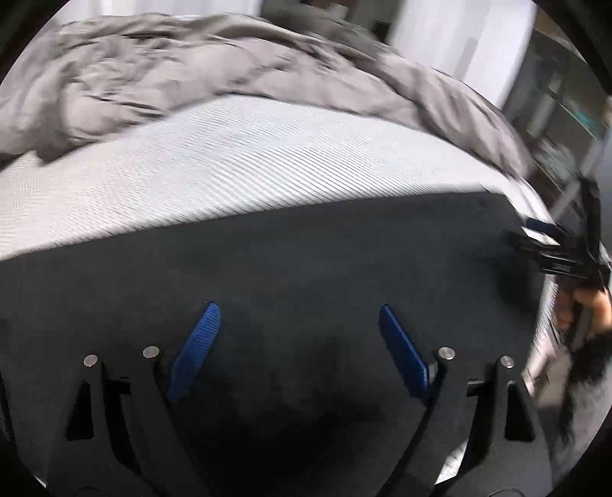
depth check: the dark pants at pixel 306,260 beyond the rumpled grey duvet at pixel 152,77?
nope
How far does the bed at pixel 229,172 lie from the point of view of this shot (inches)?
10.9 in
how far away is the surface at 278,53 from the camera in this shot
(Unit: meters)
0.451 m
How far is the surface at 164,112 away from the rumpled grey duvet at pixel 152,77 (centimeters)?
13.6 cm
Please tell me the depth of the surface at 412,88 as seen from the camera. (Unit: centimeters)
53.5 cm
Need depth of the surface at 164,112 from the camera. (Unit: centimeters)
35.5 cm
